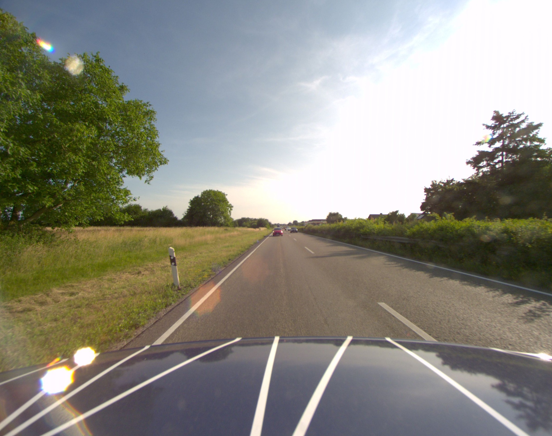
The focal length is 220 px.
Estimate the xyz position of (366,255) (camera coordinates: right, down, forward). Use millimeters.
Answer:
(4804, 2018, 11392)

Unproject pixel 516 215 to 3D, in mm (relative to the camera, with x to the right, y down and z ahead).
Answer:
(26013, -233, 23193)

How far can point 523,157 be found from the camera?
25764 millimetres

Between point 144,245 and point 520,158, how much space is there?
1541 inches

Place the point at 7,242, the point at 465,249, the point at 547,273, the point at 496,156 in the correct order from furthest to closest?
the point at 496,156 > the point at 7,242 > the point at 465,249 > the point at 547,273

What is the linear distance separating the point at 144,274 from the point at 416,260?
457 inches

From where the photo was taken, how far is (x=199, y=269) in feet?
29.2

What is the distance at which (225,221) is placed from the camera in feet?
195

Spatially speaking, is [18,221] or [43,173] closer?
[43,173]

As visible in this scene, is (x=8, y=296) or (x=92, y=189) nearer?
(x=8, y=296)

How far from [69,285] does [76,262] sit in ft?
12.2

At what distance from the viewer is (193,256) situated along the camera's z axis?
1322 centimetres

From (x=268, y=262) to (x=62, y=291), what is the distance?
7090 millimetres

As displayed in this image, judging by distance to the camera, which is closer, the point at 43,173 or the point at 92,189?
the point at 43,173

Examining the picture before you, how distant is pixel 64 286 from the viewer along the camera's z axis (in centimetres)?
642

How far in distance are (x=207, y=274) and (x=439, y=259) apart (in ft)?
29.7

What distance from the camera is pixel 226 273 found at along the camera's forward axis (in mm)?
7818

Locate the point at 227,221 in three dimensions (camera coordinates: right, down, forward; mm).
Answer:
(-13220, 1024, 59021)

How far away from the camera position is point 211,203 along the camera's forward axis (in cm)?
5382

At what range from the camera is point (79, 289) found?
20.5 feet

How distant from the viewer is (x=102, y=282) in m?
7.05

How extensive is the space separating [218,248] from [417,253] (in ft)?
47.3

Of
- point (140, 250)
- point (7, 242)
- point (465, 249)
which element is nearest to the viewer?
point (465, 249)
